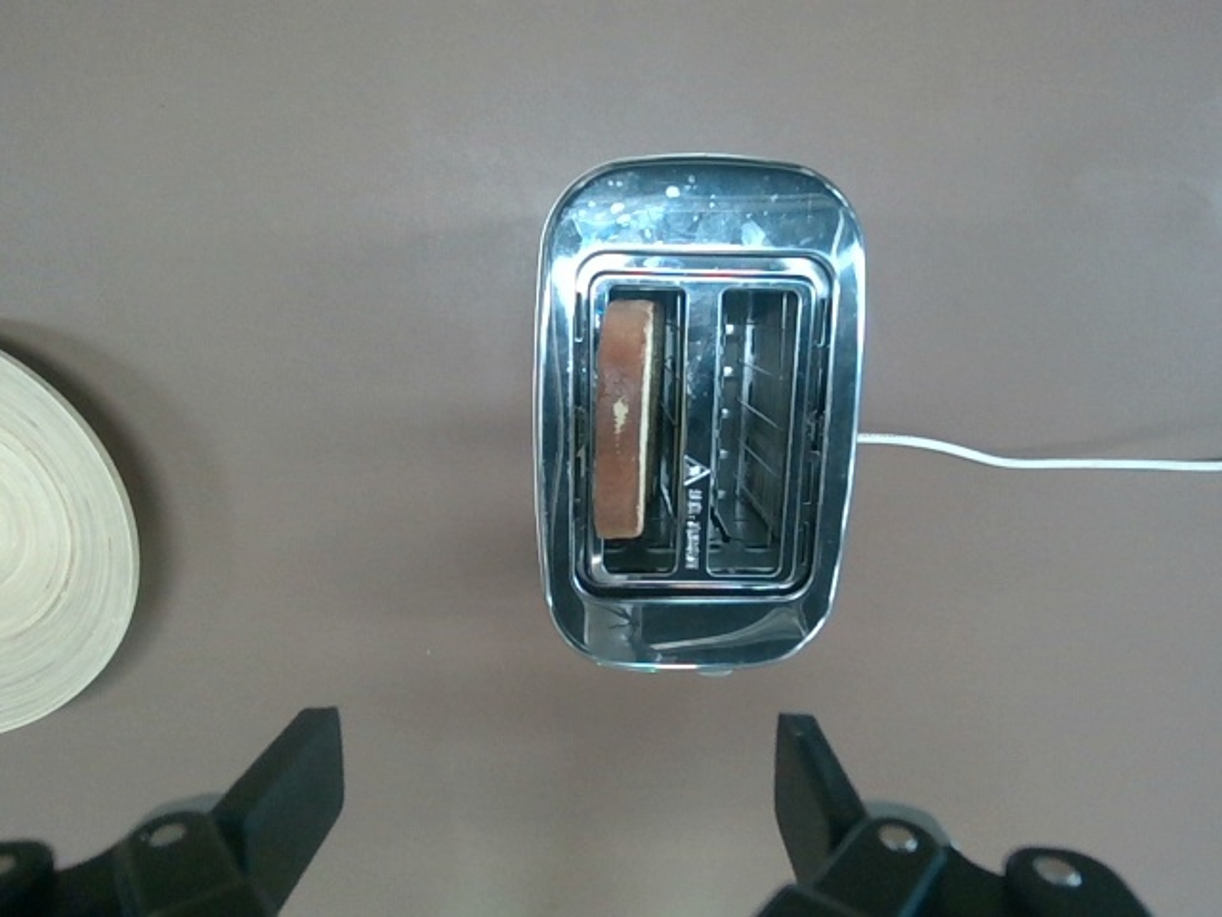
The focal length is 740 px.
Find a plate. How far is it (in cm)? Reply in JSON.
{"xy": [54, 545], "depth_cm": 53.2}
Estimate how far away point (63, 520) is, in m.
0.526
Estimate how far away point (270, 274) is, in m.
0.507
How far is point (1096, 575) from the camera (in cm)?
57.0
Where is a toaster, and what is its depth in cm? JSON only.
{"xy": [695, 285], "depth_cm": 33.8}
